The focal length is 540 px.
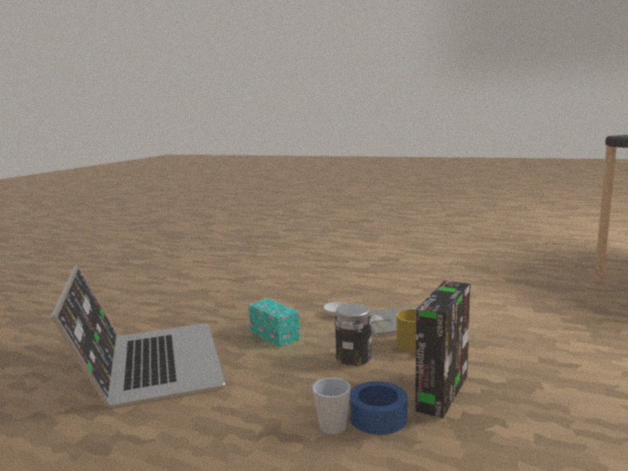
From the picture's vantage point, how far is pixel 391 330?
139.3cm

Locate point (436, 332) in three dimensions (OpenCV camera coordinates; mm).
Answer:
(226, 178, 994)

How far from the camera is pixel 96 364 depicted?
113.6 cm

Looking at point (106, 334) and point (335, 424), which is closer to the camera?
point (335, 424)

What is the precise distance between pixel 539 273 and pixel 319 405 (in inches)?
45.63

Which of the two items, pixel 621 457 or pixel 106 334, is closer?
pixel 621 457

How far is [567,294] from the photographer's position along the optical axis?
1.638 meters

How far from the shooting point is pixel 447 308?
100.2 centimetres

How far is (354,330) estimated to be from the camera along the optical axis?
1218mm

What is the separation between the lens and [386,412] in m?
0.976

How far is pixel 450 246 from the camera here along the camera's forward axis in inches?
87.57

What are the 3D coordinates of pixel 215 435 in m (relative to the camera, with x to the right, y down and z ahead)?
(-0.183, 0.371, 1.004)

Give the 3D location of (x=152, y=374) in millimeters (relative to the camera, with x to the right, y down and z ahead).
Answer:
(-362, 313, 1215)

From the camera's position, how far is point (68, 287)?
120.4cm

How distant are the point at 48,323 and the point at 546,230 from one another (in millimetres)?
2021

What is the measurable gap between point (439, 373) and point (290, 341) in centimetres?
46.9

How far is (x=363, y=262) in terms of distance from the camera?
204.3 cm

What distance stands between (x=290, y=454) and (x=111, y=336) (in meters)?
0.645

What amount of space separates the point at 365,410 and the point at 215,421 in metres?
0.294

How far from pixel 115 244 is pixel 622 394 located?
206.9 cm
